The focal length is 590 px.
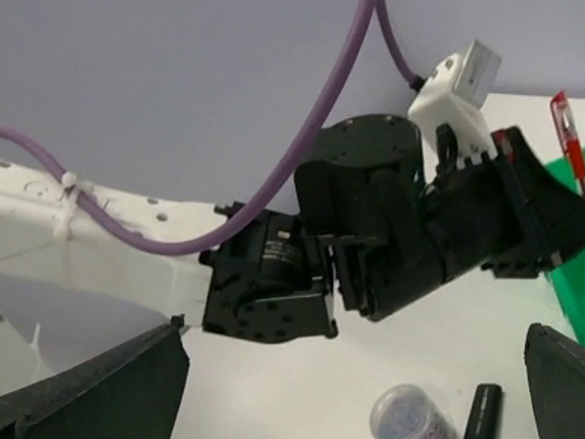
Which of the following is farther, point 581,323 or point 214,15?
point 214,15

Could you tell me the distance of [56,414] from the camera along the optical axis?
0.310 feet

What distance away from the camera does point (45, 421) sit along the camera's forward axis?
0.092 metres

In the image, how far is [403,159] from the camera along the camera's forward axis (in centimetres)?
30.2

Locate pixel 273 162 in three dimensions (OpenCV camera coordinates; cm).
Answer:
(-2.7, -8.8, 94.1)

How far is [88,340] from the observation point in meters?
0.844

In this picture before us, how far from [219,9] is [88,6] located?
6.70 inches

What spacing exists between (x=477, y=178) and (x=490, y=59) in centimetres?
7.5

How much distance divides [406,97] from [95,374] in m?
1.010

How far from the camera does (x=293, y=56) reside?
92.4cm

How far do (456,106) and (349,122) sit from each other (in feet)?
0.236

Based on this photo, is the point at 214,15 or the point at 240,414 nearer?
the point at 240,414

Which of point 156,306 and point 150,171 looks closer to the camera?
point 156,306

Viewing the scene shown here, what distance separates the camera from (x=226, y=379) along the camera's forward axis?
726 millimetres

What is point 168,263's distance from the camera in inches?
13.48

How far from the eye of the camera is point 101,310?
2.776 ft

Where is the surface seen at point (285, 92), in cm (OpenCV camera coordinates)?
(-0.8, -19.2, 92.9)

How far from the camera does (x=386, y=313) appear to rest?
353 millimetres

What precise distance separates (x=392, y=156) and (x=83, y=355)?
675mm

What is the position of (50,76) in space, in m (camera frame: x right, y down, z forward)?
(-0.283, -0.168, 0.758)

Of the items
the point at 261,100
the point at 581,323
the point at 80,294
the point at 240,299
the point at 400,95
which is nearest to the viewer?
the point at 240,299

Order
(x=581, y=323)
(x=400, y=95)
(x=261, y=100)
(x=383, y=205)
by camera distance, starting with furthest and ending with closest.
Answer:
1. (x=400, y=95)
2. (x=261, y=100)
3. (x=581, y=323)
4. (x=383, y=205)

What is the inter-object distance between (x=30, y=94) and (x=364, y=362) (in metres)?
0.500
